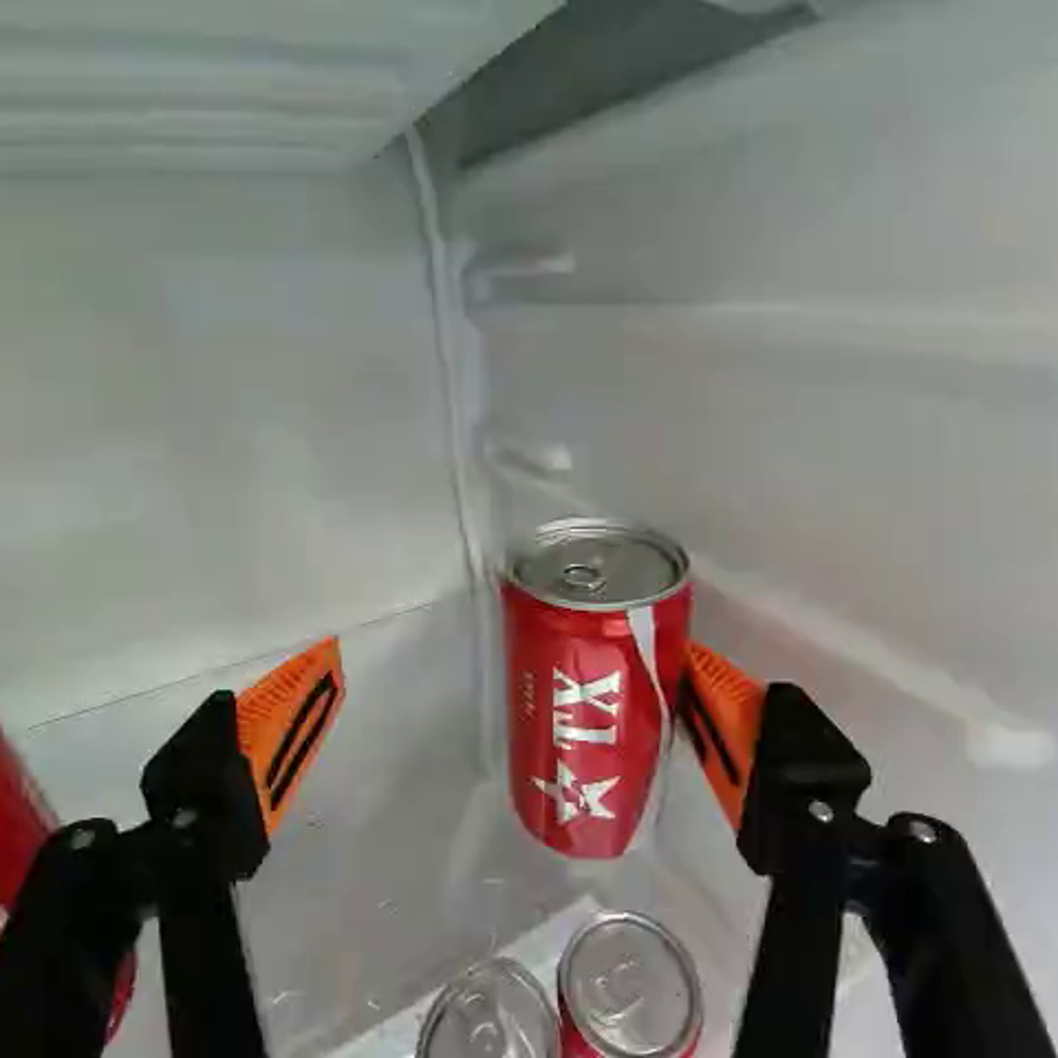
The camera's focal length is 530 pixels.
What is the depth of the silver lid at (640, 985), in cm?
20.5
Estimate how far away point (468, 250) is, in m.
0.277
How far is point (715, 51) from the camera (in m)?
0.139
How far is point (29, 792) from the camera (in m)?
0.120
